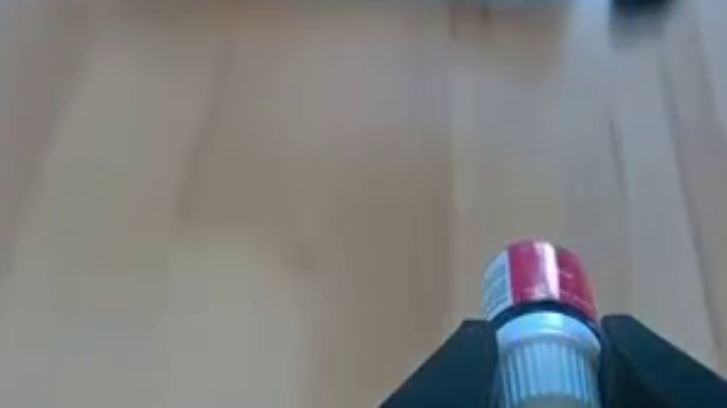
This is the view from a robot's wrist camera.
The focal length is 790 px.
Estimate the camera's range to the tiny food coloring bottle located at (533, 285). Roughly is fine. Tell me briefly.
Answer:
About 114 millimeters from the camera.
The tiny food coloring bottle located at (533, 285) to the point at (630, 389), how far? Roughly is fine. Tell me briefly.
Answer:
That's roughly 34 millimeters.
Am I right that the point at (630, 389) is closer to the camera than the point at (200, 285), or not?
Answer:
yes
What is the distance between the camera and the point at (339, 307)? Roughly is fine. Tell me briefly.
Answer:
Maybe 264 millimeters.
